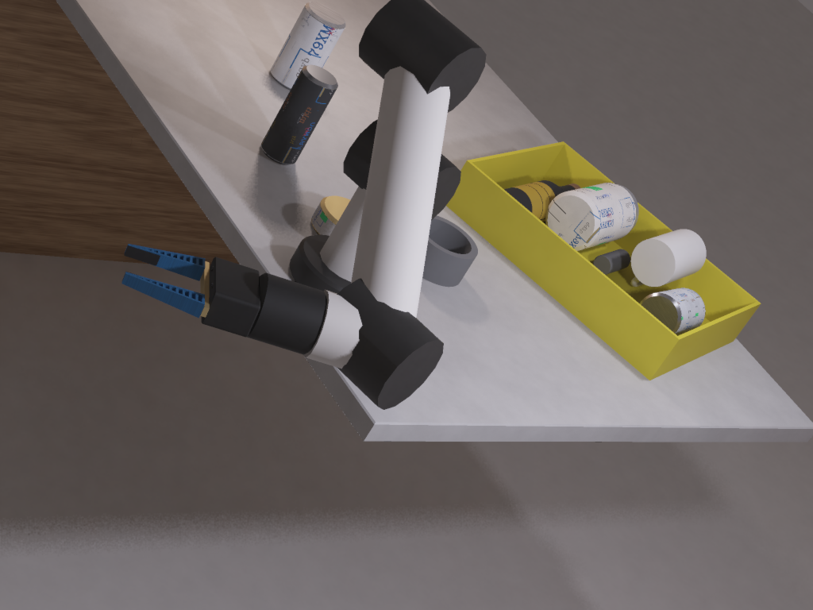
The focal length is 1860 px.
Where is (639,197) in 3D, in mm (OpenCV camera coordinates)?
(637, -294, 5075)

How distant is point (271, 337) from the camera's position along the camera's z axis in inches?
75.29

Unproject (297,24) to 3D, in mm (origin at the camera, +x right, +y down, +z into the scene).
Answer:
(-158, -406, 2684)

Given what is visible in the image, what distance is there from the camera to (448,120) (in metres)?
2.93

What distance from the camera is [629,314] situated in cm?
253.7

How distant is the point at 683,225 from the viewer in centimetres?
507.4

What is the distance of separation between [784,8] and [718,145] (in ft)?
6.75

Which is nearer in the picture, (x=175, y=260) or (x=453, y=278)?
(x=175, y=260)

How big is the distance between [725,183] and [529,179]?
2759 mm

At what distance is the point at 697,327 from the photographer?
8.421 feet

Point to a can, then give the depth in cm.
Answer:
(676, 309), 257.5 cm

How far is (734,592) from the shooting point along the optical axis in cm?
362.2

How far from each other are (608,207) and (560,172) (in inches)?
7.99

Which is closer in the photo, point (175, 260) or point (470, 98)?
point (175, 260)

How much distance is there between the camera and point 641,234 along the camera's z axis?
9.294 ft

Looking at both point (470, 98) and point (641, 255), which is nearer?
point (641, 255)

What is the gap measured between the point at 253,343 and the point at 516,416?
1277mm

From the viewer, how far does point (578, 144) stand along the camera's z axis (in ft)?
16.96
